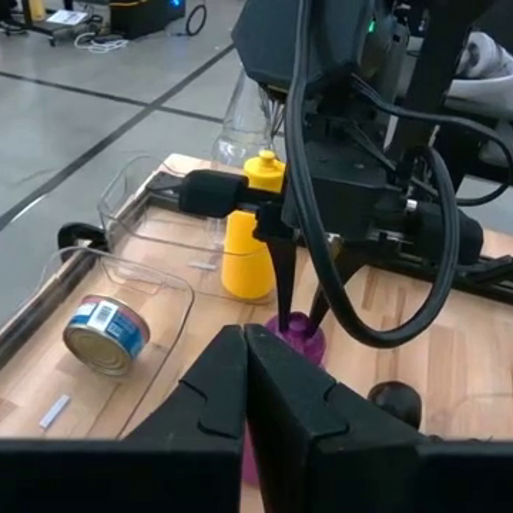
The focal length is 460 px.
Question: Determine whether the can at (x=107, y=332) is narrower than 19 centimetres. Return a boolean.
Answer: True

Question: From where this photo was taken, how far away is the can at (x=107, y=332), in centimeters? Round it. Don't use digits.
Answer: Forty-six centimetres.

